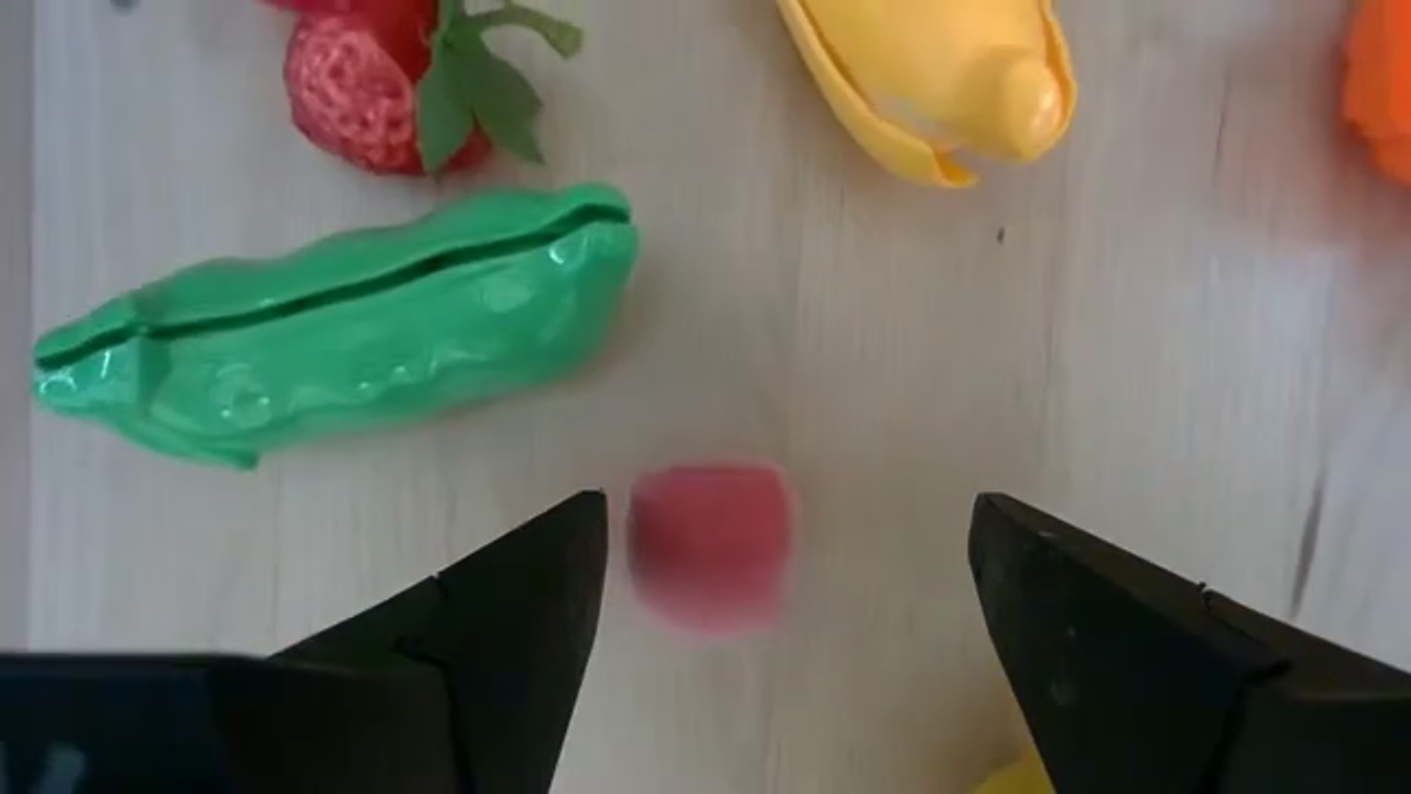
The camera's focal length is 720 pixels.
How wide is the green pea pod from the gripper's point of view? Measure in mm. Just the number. 28
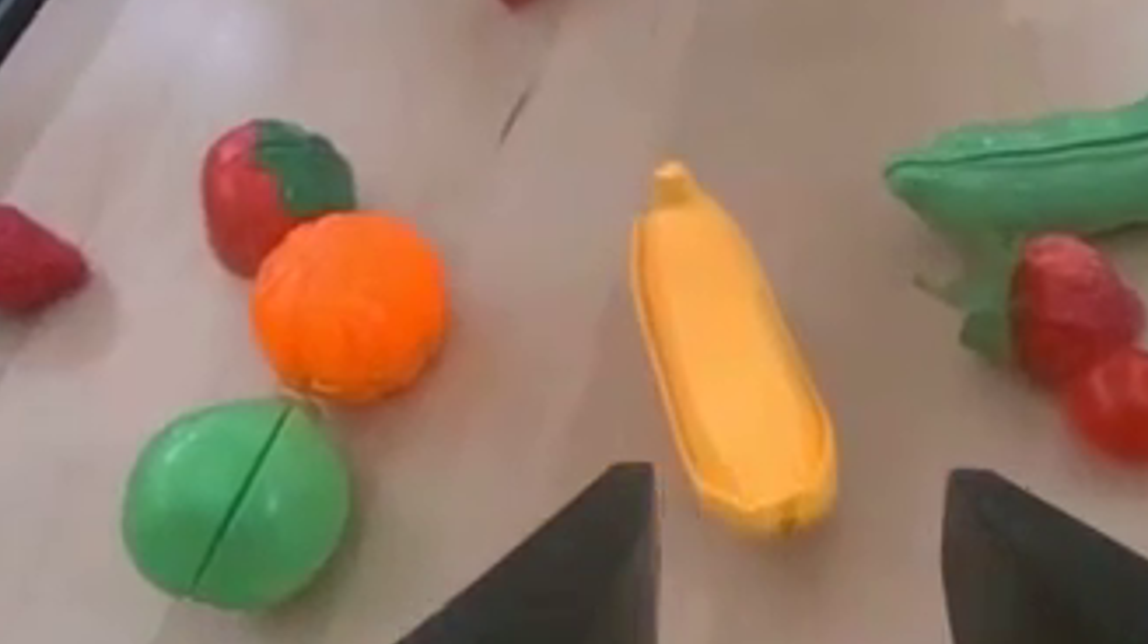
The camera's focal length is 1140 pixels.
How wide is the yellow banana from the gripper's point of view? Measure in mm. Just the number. 32
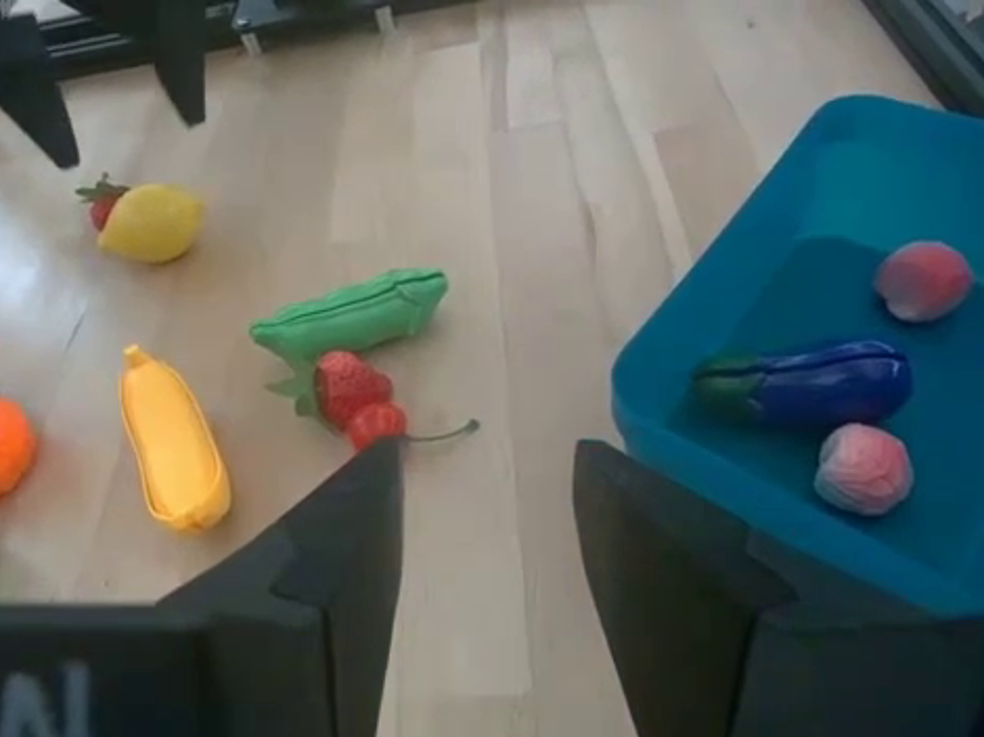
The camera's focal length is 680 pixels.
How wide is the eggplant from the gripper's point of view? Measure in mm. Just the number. 29
